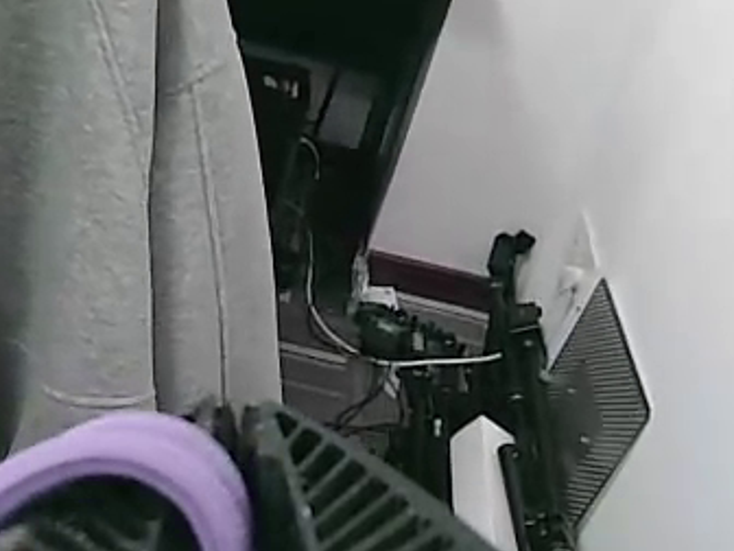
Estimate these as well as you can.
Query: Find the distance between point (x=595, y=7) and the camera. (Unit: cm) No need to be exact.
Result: 148 centimetres.
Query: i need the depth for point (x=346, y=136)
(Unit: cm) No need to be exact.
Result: 171 centimetres.
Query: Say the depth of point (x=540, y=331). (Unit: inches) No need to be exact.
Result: 60 inches.
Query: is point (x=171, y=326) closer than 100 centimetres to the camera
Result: Yes.
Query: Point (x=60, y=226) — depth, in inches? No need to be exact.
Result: 23 inches.
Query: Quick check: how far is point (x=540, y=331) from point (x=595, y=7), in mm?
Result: 495 millimetres.
